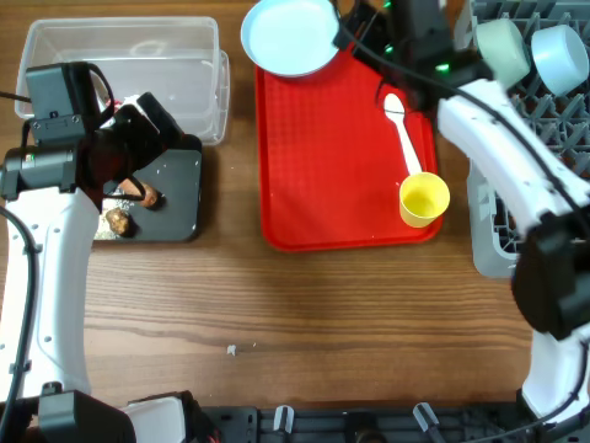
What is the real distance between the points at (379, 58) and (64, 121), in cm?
38.4
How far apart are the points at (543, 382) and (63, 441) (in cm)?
48.6
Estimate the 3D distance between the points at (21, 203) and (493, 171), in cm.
42.5
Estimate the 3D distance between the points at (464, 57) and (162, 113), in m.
0.36
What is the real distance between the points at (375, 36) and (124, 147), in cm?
34.1
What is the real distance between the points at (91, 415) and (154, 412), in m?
0.21
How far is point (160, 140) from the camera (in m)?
0.67
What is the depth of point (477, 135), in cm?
54.8
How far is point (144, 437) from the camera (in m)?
0.56
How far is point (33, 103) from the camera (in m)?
0.53
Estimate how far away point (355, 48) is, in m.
0.73
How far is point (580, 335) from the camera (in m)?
0.54
